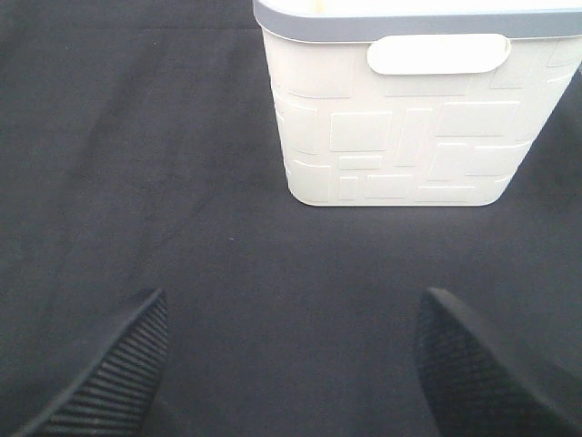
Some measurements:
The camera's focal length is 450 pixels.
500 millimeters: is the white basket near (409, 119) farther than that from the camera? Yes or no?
no
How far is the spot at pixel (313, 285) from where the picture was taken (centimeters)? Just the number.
42.2
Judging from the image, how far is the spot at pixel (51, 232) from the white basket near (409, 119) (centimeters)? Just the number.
37.1
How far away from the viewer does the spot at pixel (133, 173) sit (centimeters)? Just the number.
52.6
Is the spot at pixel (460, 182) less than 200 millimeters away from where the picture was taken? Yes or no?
no
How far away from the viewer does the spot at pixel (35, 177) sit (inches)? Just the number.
20.7
